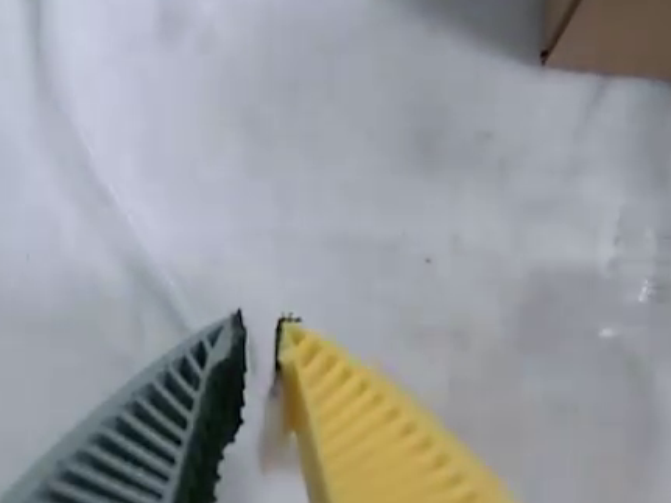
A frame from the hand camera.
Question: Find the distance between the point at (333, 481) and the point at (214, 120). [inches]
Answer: 4.3 inches

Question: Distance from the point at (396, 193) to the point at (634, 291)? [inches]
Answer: 2.3 inches

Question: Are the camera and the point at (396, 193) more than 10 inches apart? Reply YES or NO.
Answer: NO

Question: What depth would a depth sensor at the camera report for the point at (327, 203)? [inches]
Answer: 6.7 inches

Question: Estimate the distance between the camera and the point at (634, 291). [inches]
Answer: 6.4 inches

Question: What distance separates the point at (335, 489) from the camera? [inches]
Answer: 3.7 inches

